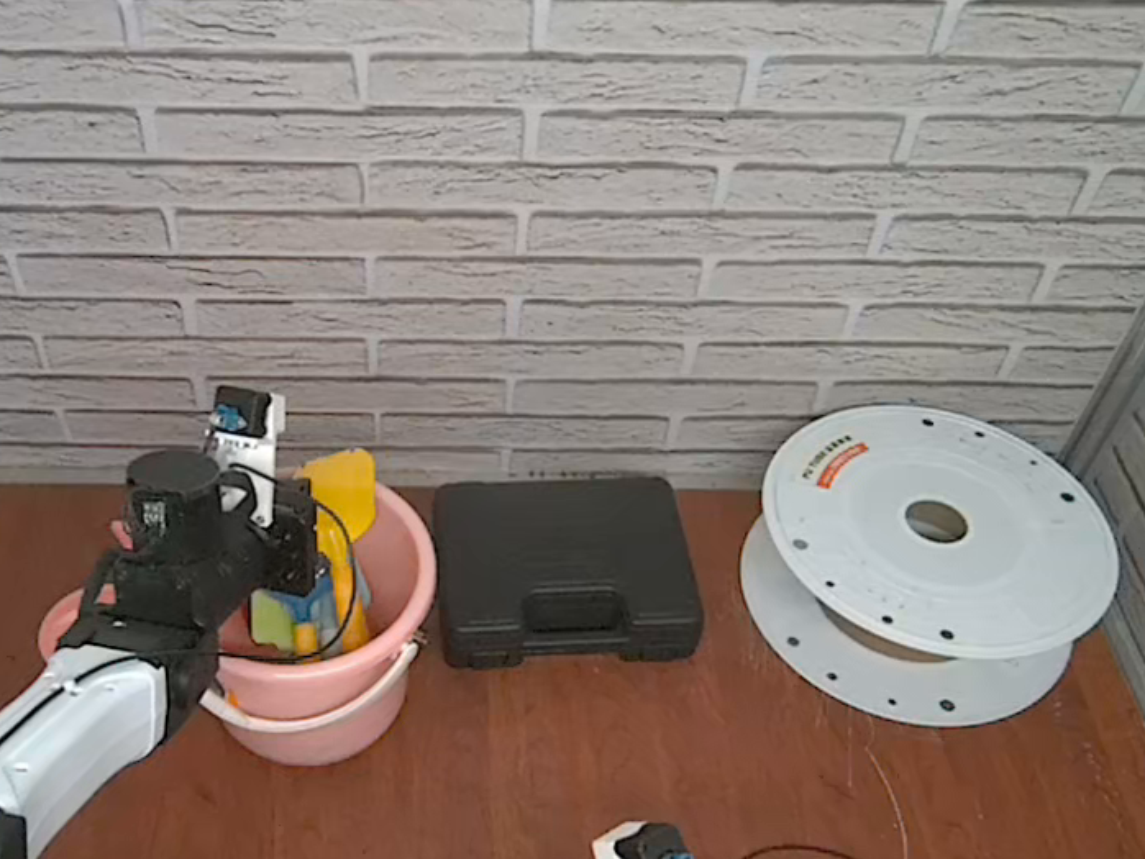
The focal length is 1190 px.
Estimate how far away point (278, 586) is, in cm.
83.9
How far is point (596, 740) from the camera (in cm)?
103.9
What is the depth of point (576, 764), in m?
1.025
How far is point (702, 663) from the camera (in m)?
1.089
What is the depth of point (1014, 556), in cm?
103.7
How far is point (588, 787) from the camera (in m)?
1.009
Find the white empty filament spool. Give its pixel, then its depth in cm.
(935, 568), 103.8 cm
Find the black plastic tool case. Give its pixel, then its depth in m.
(581, 563), 1.102 m
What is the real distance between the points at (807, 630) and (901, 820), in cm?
20.0
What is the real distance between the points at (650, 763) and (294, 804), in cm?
30.6
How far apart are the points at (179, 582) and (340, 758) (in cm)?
33.2
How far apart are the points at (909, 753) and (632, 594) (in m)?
0.276
